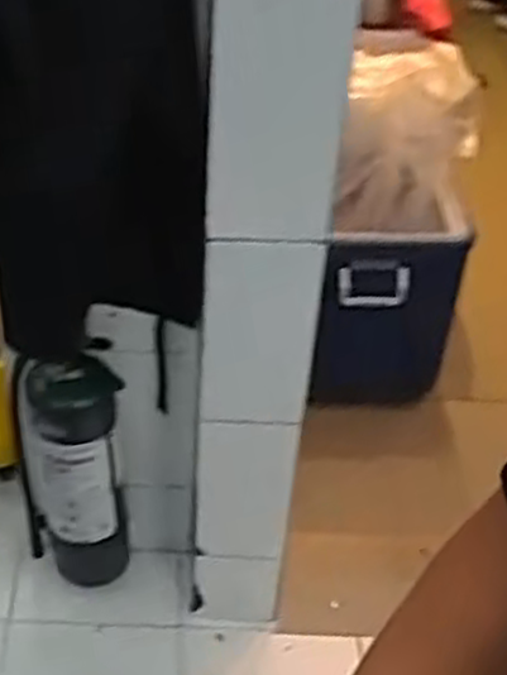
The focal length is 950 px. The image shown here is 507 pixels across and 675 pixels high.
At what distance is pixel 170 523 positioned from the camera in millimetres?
1664

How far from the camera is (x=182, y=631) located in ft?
5.095

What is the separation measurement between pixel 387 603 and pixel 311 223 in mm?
787

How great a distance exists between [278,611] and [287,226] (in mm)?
730

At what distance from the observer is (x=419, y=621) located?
0.440 metres

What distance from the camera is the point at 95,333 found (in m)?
1.337

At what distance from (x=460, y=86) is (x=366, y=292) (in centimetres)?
62.6

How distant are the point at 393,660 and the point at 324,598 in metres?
1.220

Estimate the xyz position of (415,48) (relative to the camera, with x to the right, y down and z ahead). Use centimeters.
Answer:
(35.9, -65.2, 227.9)

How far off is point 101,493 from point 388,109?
1.106 meters

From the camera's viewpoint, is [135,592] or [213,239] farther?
[135,592]

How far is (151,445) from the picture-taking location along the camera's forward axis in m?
1.453

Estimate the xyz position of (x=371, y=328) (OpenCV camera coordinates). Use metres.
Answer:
(0.233, -0.017, 1.979)

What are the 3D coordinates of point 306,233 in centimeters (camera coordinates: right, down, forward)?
(6.1, -12.3, 116.0)

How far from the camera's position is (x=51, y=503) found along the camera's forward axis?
1.387 meters

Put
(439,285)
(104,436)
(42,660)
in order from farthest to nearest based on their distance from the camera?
1. (439,285)
2. (42,660)
3. (104,436)

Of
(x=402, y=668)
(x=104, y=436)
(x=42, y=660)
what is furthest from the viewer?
(x=42, y=660)

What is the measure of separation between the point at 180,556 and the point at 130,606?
121mm

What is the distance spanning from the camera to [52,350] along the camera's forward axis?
4.374 ft

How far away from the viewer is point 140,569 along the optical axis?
5.304ft

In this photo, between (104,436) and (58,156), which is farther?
(104,436)

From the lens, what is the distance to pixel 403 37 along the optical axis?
2285 mm
